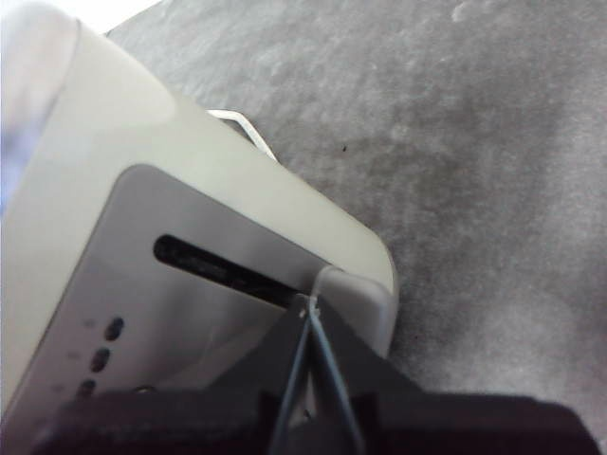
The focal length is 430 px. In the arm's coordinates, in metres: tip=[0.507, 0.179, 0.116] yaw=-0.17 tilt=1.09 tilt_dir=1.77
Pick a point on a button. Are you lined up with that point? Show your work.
Button: pixel (356, 301)
Going straight down, the gripper lands at: (434, 394)
Error right in the image ≈ -0.005 m
Error up in the image ≈ 0.022 m
Image right, in the arm's axes = (cos(yaw), sin(yaw)) = (cos(-0.17), sin(-0.17)) = (0.986, -0.169)
Image up, in the arm's axes = (-sin(yaw), cos(yaw)) = (0.169, 0.986)
Move = error right × image right + error up × image up = -0.005 × (0.986, -0.169) + 0.022 × (0.169, 0.986) = (-0.001, 0.023) m
Target = tip + move = (0.507, 0.179) + (-0.001, 0.023) = (0.506, 0.202) m
Length of the move = √((-0.001)² + 0.023²) = 0.023 m
Lined up (within 0.02 m)? 0.023 ≥ 0.02, so no
